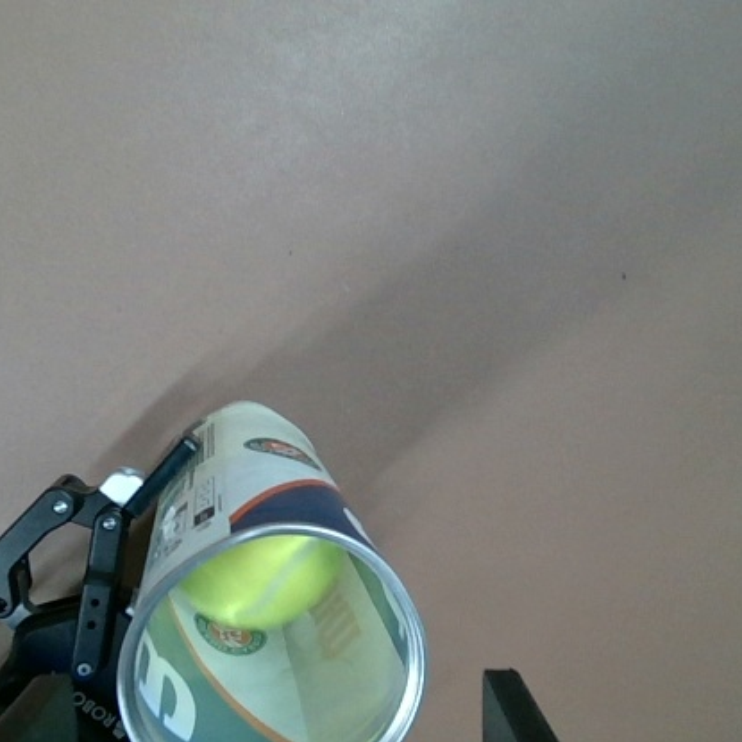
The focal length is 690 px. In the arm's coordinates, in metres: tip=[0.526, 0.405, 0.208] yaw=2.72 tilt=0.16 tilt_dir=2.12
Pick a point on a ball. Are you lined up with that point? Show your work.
Ball: at (261, 581)
Spot straight below the gripper: (264, 571)
Offset right in the picture ≈ 0.000 m
Offset up in the picture ≈ -0.004 m
Picture right, in the arm's axes = (cos(yaw), sin(yaw)) = (cos(2.72), sin(2.72)) = (-0.912, 0.409)
Picture up, in the arm's axes = (-sin(yaw), cos(yaw)) = (-0.409, -0.912)
Move = offset right · picture right + offset up · picture up = 0.000 · (-0.912, 0.409) + (-0.004) · (-0.409, -0.912) = (0.002, 0.004) m
New position = tip + move = (0.526, 0.405) + (0.002, 0.004) = (0.528, 0.409) m
Distance to move = √(0.002² + 0.004²) = 0.004 m
Lined up (within 0.02 m)? 0.004 < 0.02, so yes
